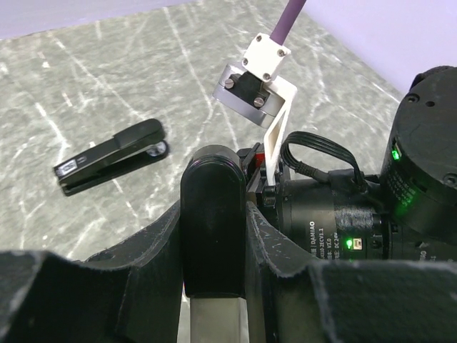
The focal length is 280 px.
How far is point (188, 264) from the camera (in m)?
0.12
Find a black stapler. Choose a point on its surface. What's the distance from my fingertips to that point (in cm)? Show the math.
Where the fingertips would meet: pixel (216, 206), depth ~ 14.9 cm
Black stapler: pixel (137, 146), depth ~ 36.4 cm
Ahead = object depth - fingertip depth = 36.4 - 14.9 = 21.5 cm
Right of the fingertips ~ -11.2 cm
Down from the fingertips ~ -5.2 cm
Straight-line distance = sqrt(ahead**2 + right**2 + down**2) = sqrt(21.5**2 + (-11.2)**2 + (-5.2)**2) = 24.8 cm
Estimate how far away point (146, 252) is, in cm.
8.1
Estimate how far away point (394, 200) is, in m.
0.14
